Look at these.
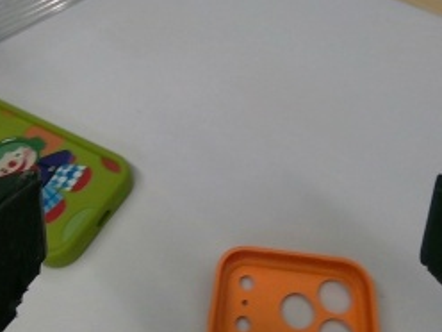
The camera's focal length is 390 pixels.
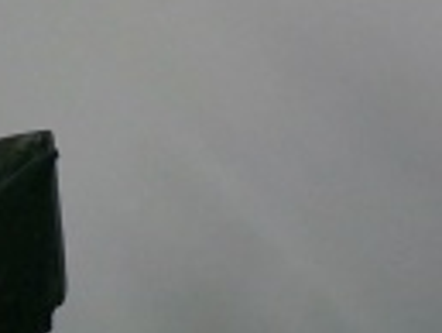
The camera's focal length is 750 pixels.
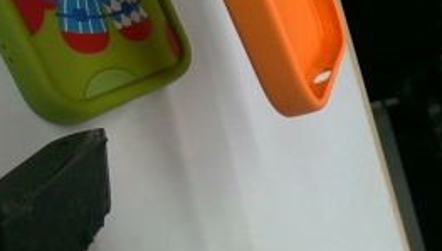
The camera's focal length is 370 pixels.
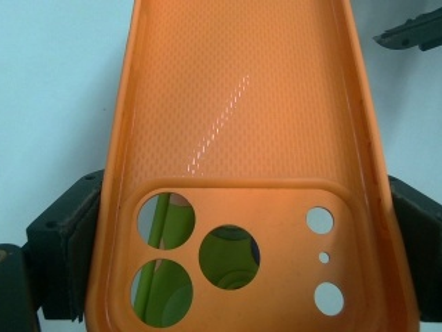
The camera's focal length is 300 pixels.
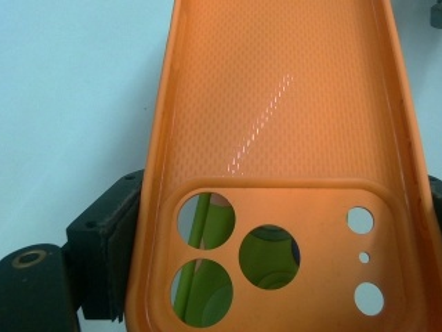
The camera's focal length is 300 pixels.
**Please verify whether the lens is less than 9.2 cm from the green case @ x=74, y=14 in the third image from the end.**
no

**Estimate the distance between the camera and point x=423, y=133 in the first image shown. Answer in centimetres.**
The camera sees point x=423, y=133 in the first image shown at a depth of 25.9 cm.

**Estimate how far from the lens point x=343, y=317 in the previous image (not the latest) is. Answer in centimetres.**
The depth of point x=343, y=317 in the previous image (not the latest) is 6.9 cm.

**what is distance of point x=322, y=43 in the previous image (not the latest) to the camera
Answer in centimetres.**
Point x=322, y=43 in the previous image (not the latest) sits 9.7 cm from the camera.

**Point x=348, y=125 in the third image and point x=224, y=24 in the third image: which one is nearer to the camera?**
Checking point x=348, y=125 in the third image against point x=224, y=24 in the third image, the one with less depth is point x=224, y=24 in the third image.

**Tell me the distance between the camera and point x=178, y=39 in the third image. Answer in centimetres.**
The photo places point x=178, y=39 in the third image at a depth of 16.7 cm.

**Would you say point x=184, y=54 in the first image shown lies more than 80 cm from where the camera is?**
no

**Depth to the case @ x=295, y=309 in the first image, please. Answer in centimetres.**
The z-distance from the camera to the case @ x=295, y=309 in the first image is 19.6 cm.

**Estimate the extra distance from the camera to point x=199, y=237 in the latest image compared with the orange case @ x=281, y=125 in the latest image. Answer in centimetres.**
Depth-wise, point x=199, y=237 in the latest image exceeds the orange case @ x=281, y=125 in the latest image by 6.1 cm.

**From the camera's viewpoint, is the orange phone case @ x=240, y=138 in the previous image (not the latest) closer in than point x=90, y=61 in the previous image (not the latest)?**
yes

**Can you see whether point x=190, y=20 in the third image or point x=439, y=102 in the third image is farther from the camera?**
Between point x=190, y=20 in the third image and point x=439, y=102 in the third image, the greater distance from the camera belongs to point x=439, y=102 in the third image.

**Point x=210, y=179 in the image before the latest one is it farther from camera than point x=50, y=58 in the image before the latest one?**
no

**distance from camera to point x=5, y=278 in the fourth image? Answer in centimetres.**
Seen from the camera, point x=5, y=278 in the fourth image lies at a depth of 5.2 cm.

